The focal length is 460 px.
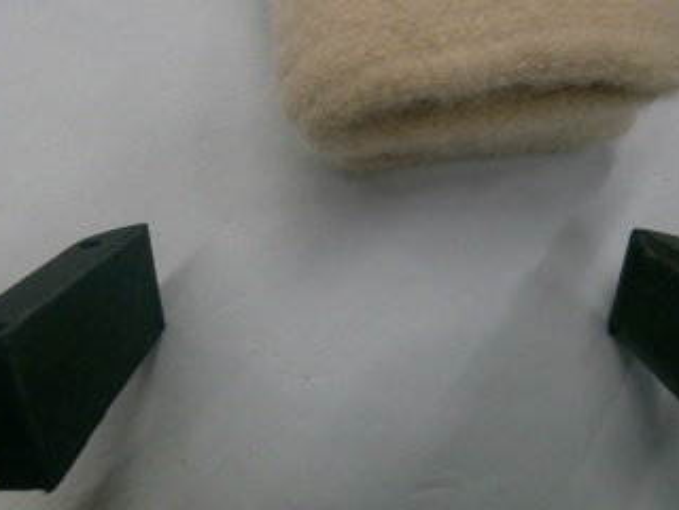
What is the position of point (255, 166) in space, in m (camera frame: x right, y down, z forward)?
(-0.020, -0.021, 0.110)

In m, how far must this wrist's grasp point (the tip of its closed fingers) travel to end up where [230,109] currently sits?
0.061

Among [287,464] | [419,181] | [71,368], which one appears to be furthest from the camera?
[419,181]

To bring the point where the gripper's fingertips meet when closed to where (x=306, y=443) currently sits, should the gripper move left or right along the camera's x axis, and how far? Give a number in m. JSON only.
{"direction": "left", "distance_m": 0.020}

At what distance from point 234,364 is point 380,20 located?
0.069 metres

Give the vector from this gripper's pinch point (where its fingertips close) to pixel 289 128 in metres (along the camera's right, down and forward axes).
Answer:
(-0.027, -0.038, 0.003)

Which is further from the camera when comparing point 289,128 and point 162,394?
point 289,128

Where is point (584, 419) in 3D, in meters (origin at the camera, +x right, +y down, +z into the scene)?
(0.047, 0.032, 0.086)

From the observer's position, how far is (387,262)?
0.328 ft

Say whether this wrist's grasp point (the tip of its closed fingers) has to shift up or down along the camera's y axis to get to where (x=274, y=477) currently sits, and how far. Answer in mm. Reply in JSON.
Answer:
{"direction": "down", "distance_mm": 34}

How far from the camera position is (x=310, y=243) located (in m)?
0.102

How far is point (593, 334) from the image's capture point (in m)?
0.093

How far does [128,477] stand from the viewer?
8.4 cm

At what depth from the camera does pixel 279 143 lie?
0.113 metres

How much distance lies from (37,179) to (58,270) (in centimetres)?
5.6

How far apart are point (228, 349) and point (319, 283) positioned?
0.075 feet

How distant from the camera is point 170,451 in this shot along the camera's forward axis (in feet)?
0.280

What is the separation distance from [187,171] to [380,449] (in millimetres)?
75

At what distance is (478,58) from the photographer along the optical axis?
0.073 metres

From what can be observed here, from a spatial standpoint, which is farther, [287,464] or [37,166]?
[37,166]

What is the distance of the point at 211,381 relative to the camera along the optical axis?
3.55 inches

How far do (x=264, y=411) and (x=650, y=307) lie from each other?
7.0 centimetres

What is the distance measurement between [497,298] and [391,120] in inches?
1.70

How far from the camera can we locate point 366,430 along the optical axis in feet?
0.283

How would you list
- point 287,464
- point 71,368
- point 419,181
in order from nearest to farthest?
point 71,368 < point 287,464 < point 419,181

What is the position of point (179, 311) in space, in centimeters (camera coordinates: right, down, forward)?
(-3.3, 1.2, 9.6)

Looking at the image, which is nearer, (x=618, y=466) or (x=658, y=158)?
(x=618, y=466)
